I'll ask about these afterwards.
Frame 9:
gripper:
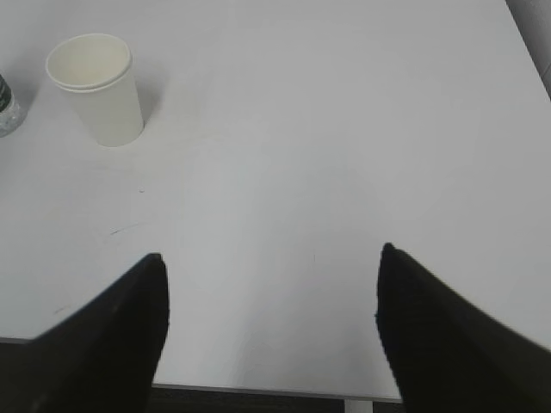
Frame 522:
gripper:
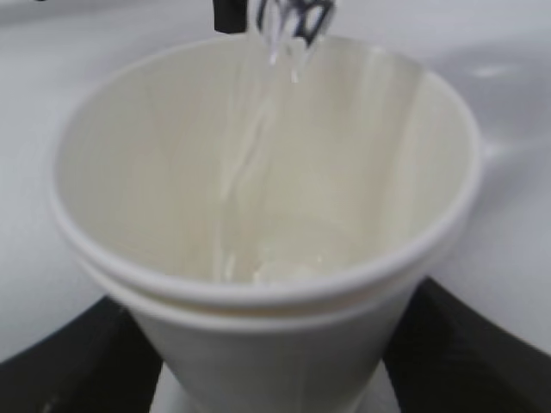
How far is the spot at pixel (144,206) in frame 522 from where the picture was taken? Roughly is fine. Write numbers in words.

One hundred six millimetres

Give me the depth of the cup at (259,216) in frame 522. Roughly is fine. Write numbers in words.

One hundred thirty-seven millimetres

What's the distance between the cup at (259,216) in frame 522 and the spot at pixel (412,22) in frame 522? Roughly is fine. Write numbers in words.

Two hundred fifty-five millimetres

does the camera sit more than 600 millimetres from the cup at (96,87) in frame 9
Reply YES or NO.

NO

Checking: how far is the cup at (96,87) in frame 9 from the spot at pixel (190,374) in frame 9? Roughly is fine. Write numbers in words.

Two hundred thirty-nine millimetres

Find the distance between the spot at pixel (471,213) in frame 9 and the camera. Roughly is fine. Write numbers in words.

Three hundred ninety-four millimetres

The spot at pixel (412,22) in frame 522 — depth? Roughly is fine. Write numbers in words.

Three hundred twenty-three millimetres

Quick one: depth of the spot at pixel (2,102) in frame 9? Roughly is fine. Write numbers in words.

Four hundred eight millimetres

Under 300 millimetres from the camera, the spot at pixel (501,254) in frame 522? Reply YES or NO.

YES

